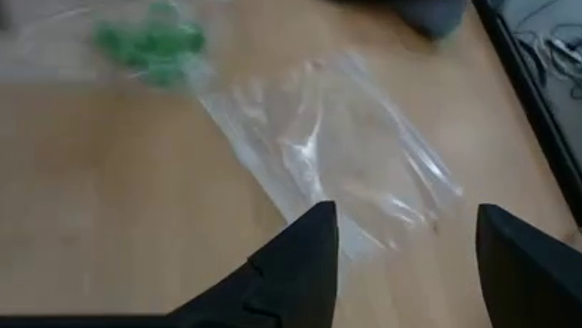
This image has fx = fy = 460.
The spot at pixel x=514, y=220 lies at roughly 87 mm from the camera.
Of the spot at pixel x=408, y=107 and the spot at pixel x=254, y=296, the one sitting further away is the spot at pixel x=408, y=107.
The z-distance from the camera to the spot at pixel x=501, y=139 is 418 mm.
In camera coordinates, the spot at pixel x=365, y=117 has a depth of 374 mm.
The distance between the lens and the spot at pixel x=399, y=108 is 393 mm.
